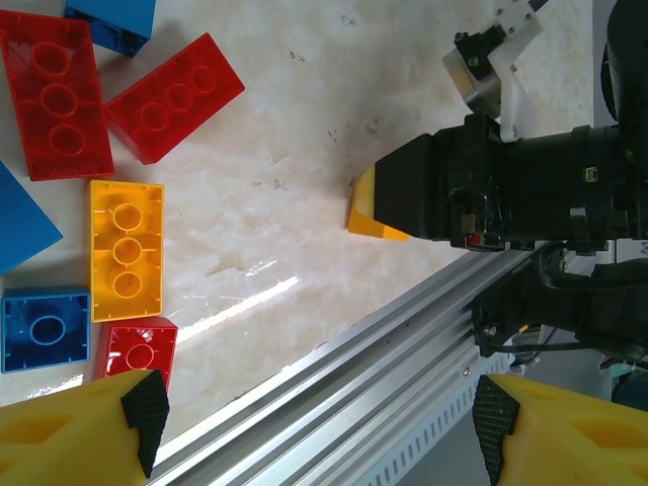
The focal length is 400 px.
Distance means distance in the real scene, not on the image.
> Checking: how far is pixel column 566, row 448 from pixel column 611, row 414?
1.6 cm
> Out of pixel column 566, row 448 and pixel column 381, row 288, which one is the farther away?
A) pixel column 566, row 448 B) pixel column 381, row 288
B)
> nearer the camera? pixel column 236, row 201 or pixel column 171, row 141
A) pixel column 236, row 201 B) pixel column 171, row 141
B)
